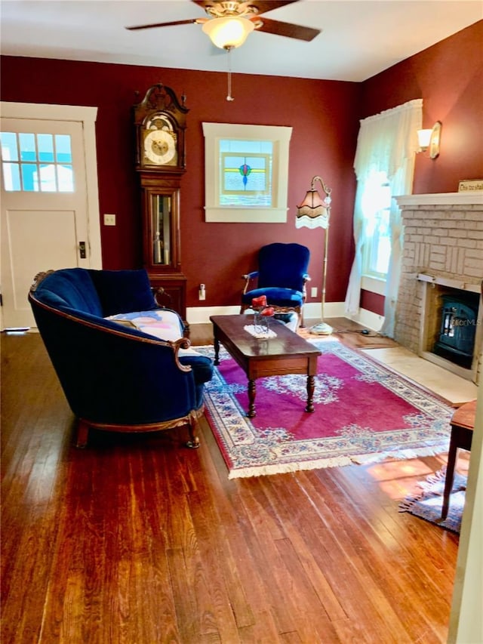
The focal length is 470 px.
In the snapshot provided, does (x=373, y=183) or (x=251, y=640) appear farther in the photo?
(x=373, y=183)

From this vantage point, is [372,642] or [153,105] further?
[153,105]

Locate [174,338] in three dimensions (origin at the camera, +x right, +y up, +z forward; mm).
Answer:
(-440, -109, 3129)

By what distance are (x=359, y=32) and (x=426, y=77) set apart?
86 cm

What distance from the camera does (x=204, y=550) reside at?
6.28 feet

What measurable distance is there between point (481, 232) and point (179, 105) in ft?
10.1

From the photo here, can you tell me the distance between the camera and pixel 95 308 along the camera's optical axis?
3.48 meters

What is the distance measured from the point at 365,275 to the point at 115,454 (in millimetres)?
3947

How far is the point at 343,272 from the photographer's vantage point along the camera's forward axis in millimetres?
6035

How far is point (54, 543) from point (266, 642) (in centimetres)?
95

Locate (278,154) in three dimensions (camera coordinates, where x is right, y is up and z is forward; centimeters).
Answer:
(42, 194, 550)

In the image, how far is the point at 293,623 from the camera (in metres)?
1.58

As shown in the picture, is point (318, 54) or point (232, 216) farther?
point (232, 216)

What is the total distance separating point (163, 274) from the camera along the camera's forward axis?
4984mm

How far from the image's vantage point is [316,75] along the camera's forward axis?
529 cm

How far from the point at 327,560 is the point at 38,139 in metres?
4.77

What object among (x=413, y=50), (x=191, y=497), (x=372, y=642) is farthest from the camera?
(x=413, y=50)

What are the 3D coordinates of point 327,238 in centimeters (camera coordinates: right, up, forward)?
(94, 91, 519)

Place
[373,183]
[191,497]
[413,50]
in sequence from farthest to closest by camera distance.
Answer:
[373,183] > [413,50] > [191,497]

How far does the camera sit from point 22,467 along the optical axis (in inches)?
98.5

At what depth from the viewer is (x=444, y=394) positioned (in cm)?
352

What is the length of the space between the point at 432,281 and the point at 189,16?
9.68 feet

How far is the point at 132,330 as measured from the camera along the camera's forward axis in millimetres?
2393
